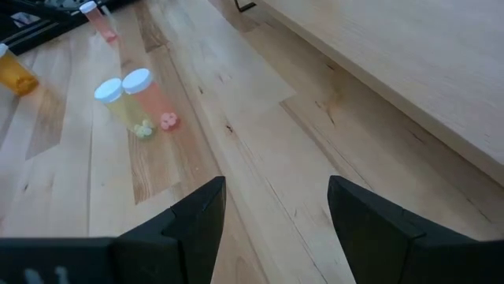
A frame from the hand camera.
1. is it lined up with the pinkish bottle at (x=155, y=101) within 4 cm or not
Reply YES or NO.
NO
